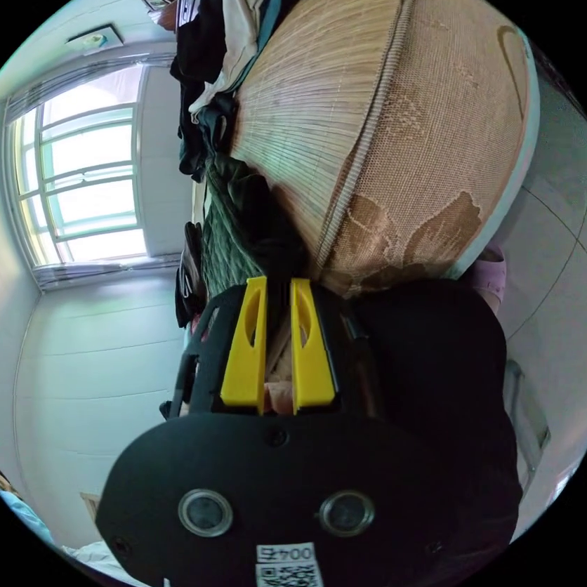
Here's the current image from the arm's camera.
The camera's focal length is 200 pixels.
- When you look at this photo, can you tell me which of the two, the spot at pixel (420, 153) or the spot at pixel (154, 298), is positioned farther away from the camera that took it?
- The spot at pixel (154, 298)
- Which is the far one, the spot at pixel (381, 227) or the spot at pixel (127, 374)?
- The spot at pixel (127, 374)
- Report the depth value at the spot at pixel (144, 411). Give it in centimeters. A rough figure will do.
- 154 cm
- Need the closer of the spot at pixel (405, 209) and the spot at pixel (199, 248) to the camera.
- The spot at pixel (405, 209)
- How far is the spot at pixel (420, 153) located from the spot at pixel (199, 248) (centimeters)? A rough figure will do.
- 106 cm
